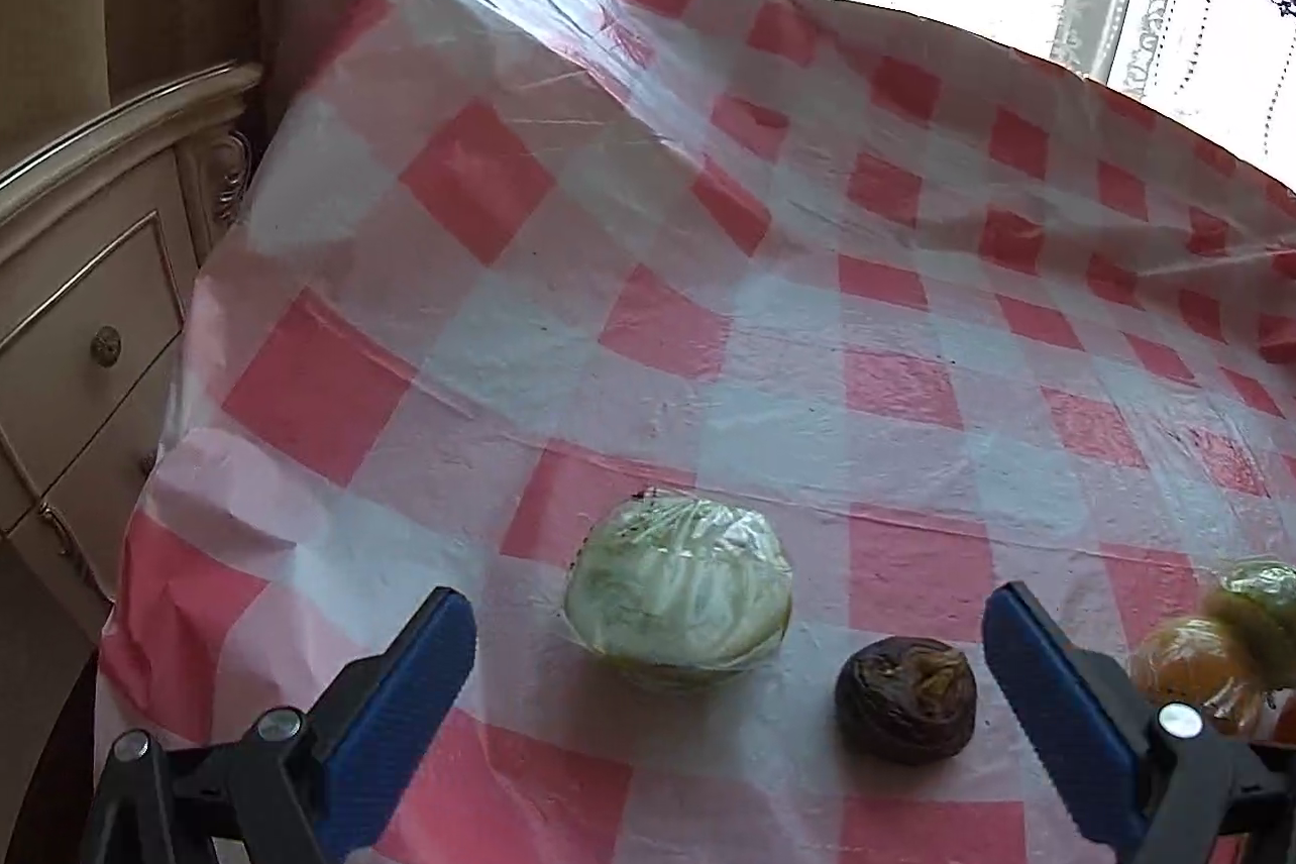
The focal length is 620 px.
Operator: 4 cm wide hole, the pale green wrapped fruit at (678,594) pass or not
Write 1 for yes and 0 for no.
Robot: 0
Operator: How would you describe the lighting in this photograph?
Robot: The scene is rather dim, with bright, overexposed daylight at the upper right.
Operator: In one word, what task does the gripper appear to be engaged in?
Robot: Grasping
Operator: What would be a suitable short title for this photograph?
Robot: Gripper Above a Checked Tablecloth
